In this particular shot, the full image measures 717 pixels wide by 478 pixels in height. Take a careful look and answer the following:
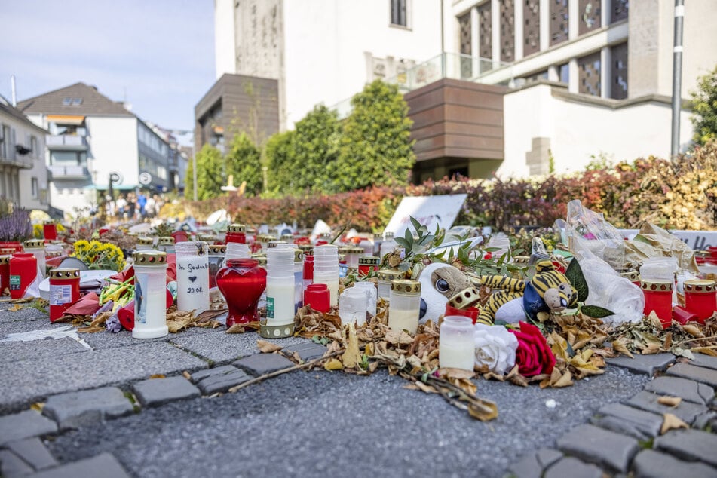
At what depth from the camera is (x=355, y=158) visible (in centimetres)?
1345

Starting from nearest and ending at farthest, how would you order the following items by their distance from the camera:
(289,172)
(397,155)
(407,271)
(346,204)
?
(407,271), (346,204), (397,155), (289,172)

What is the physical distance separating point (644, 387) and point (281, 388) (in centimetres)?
143

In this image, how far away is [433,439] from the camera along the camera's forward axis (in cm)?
150

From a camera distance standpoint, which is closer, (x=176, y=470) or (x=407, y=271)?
(x=176, y=470)

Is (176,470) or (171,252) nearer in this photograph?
(176,470)

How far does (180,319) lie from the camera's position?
2.93 metres

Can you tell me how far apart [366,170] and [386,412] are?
11821 millimetres

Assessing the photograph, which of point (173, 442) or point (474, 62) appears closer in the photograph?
point (173, 442)

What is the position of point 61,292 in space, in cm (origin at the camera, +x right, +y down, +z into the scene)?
(-185, 33, 305)

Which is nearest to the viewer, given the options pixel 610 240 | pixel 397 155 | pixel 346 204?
pixel 610 240

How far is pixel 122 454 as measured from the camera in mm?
1396

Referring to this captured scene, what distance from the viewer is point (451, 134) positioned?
1309cm

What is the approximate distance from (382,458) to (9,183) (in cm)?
3924

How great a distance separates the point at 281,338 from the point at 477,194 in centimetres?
527

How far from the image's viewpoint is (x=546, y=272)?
2.36 metres

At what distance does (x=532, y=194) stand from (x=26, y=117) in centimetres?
3850

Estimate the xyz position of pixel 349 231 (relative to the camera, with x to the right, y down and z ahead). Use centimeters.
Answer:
(-16, -14, 862)

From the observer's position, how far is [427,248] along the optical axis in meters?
3.51

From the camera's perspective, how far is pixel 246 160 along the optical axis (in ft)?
73.2

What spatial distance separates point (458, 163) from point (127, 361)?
47.8ft

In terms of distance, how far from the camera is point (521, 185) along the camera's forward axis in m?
6.72

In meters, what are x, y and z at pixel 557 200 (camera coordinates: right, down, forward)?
(2.59, -0.51, 6.37)
